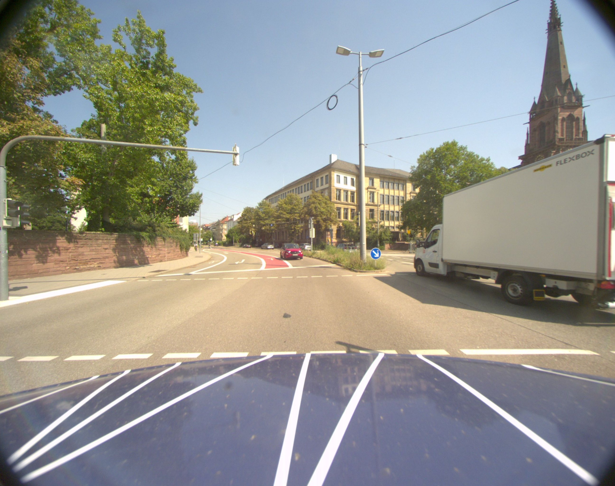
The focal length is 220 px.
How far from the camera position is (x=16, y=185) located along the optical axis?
9487mm

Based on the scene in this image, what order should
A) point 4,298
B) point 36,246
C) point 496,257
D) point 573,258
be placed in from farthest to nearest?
point 36,246, point 4,298, point 496,257, point 573,258

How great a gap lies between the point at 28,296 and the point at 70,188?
564cm

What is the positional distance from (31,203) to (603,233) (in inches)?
710

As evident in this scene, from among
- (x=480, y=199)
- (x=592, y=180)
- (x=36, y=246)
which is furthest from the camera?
(x=36, y=246)

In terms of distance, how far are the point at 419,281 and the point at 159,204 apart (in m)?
34.6

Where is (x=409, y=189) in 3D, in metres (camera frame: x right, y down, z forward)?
(28.58, -15.89, 61.13)

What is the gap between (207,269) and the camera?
1569 cm

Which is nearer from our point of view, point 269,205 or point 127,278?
point 127,278

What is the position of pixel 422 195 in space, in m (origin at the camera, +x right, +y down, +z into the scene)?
(22.78, -9.88, 43.14)

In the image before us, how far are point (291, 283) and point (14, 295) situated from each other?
10060 millimetres

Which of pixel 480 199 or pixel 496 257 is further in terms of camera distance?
pixel 480 199

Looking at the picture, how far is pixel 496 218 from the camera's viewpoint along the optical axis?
5603mm

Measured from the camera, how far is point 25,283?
991 centimetres

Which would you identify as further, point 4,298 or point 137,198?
point 137,198

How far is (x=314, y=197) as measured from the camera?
47.0 m

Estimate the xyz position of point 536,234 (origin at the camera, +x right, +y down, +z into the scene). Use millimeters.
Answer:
(4843, -231, 4589)

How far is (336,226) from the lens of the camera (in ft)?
173

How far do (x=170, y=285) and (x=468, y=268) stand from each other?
11.6 metres

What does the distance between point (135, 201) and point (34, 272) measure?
20.8ft

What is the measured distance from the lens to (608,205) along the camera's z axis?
11.5 feet

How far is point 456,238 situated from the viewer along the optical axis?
7.09m

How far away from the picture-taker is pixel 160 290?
859 cm
